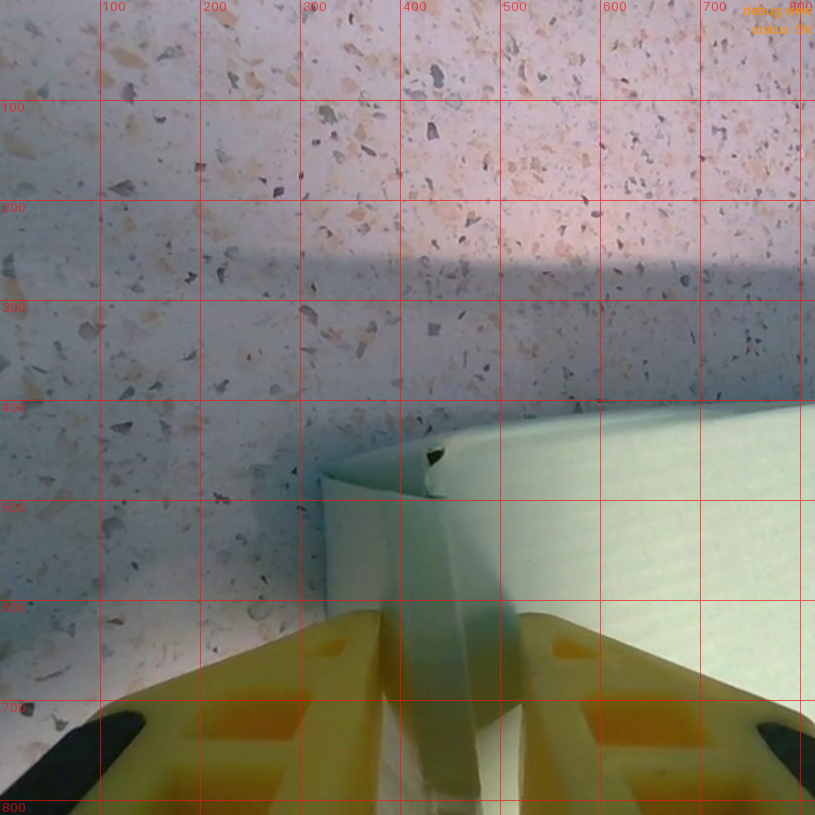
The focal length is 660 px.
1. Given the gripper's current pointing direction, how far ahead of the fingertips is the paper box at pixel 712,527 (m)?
0.023 m
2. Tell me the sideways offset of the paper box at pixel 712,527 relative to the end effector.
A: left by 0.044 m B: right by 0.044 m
B
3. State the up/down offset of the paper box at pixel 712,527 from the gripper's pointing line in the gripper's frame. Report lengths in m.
up by 0.004 m
